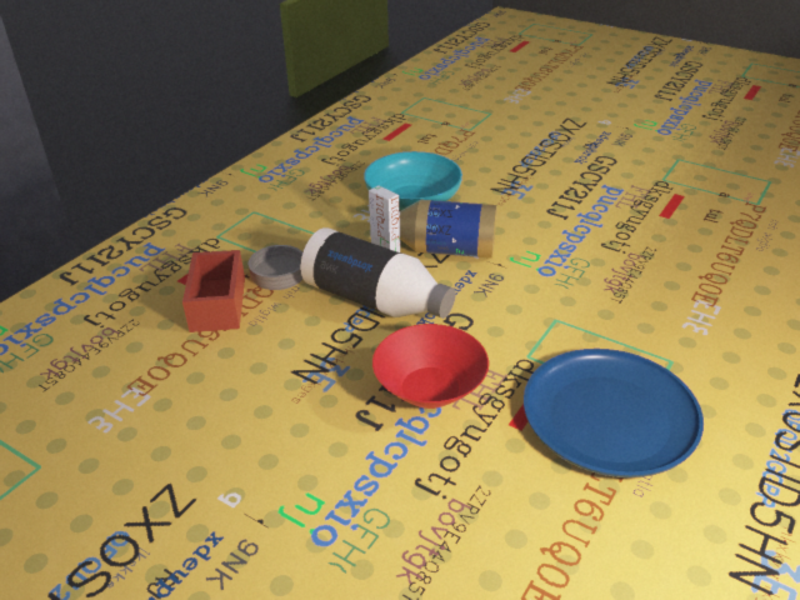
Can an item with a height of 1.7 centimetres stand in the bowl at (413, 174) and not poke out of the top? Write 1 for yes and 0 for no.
1
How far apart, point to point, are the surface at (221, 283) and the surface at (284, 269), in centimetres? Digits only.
6.5
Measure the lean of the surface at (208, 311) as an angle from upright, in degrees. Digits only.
0
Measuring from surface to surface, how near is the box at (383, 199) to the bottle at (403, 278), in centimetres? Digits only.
1.9
